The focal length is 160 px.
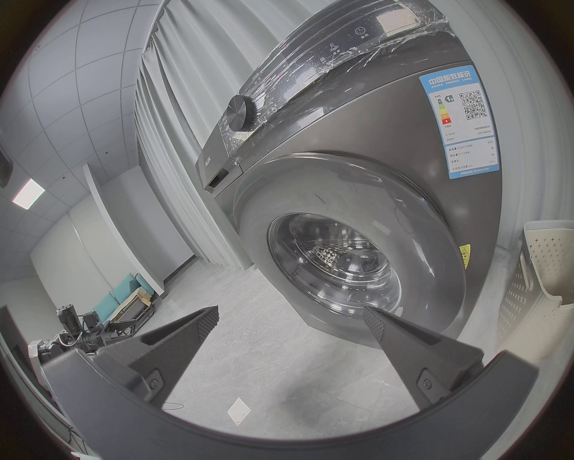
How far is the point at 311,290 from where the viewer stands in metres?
0.43

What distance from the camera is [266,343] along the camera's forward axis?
730 millimetres

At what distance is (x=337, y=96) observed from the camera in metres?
0.14

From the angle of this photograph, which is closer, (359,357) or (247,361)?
(359,357)

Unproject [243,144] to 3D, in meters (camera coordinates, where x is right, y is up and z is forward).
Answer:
(-0.078, 0.150, 0.248)

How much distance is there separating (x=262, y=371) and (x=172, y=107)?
73.97 inches

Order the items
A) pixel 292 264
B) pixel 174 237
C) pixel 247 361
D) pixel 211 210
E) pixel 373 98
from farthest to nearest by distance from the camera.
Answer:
pixel 174 237 → pixel 211 210 → pixel 247 361 → pixel 292 264 → pixel 373 98

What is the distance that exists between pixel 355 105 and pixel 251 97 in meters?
0.16

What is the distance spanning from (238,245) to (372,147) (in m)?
1.41

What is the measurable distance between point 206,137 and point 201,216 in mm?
735

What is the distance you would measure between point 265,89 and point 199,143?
1203 mm

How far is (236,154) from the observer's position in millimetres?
273

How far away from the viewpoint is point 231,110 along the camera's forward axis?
0.22 meters

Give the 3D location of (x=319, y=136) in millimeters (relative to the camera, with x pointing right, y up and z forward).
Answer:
(41, 119, 180)

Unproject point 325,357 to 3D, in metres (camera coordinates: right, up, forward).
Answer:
(0.158, -0.535, 0.529)

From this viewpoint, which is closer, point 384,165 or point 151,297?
point 384,165

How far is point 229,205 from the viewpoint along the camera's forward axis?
16.56 inches

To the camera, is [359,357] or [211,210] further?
[211,210]

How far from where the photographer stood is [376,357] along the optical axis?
42.4 cm

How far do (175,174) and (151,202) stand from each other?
2106 mm

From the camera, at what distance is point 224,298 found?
1384 millimetres

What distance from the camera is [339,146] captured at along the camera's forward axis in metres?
0.17

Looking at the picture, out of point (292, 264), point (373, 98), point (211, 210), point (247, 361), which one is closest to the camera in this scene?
point (373, 98)
